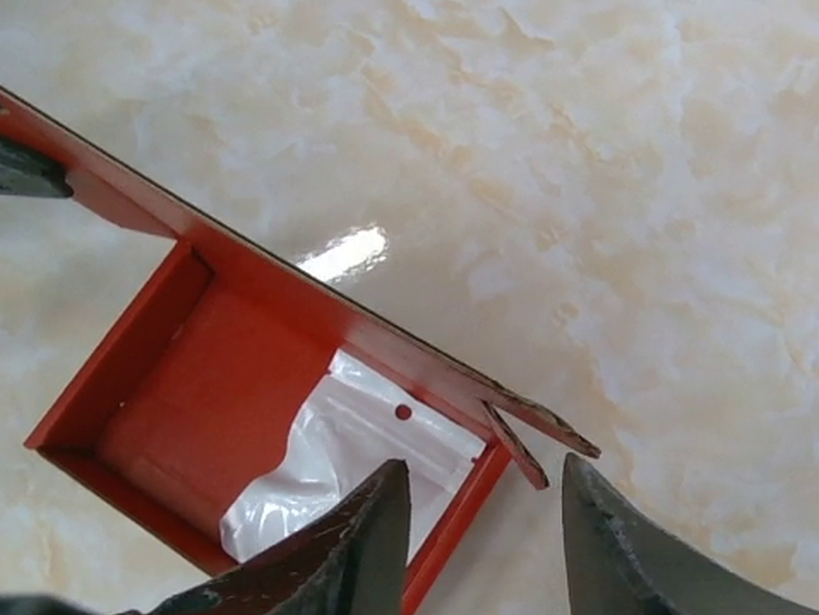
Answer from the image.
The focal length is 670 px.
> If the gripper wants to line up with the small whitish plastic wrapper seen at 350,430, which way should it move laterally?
left
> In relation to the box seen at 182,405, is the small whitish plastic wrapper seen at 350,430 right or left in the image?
right
